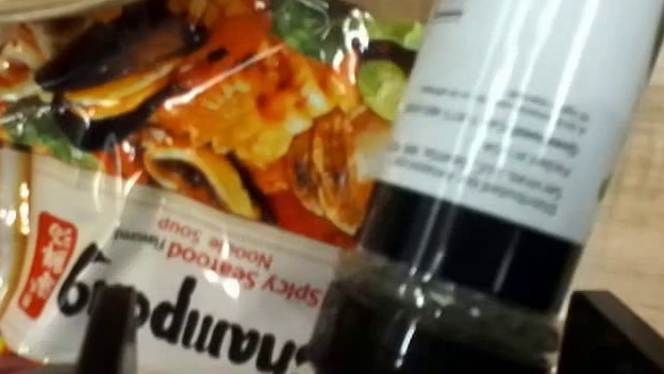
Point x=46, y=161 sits 19 centimeters from the camera.
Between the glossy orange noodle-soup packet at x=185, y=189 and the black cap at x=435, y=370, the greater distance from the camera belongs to the glossy orange noodle-soup packet.
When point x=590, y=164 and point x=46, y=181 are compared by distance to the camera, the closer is point x=590, y=164.
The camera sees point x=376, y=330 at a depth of 15 centimeters.
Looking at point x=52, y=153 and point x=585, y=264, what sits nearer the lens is point x=52, y=153.
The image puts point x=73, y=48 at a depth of 20 centimeters.
